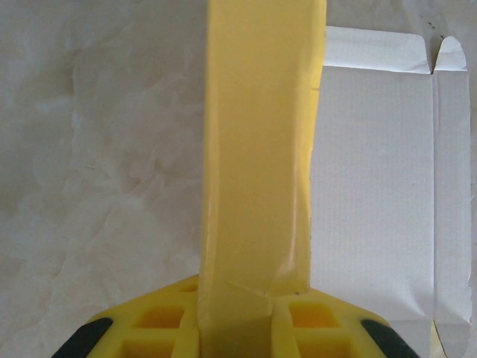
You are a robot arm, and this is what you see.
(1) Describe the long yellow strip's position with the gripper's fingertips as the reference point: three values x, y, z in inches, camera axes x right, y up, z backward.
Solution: (0.2, 2.4, 1.3)
